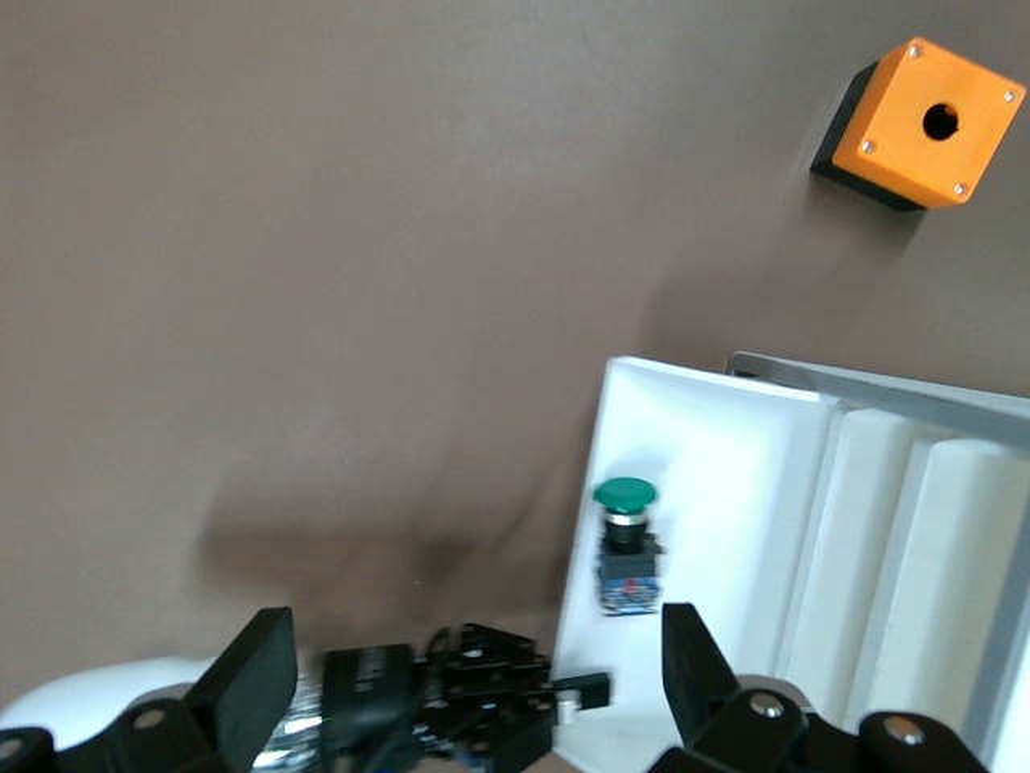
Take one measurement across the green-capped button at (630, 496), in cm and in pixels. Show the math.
True span ≈ 3.9 cm
Edge pixels: (594, 496), (655, 496)
Span in pixels = 655 − 594 = 61 px
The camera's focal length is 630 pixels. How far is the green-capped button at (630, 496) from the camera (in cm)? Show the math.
Distance from the camera = focal length × true span / span in pixels = 630 × 3.9 / 61 = 40.3 cm
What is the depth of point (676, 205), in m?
0.44
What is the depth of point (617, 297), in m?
0.45
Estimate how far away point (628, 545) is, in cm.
39.3
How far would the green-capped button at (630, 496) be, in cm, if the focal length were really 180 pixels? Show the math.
Distance from the camera = focal length × true span / span in pixels = 180 × 3.9 / 61 = 11.5 cm
